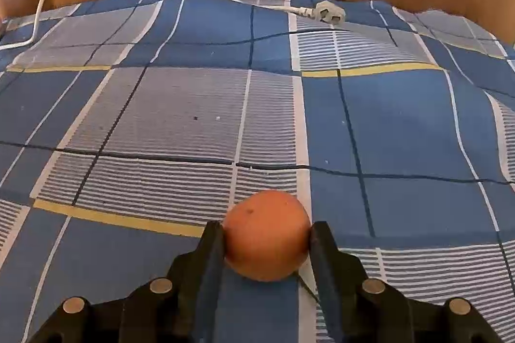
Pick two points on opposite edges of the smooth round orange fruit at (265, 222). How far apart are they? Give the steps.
Actual size ≈ 4.0 cm
Edges: (262, 190), (272, 281)
Size in pixels = sqrt((272 - 262)^2 + (281 - 190)^2) = 92 px
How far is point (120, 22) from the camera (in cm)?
32.9
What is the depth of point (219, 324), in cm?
11.3
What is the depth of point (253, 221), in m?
0.118
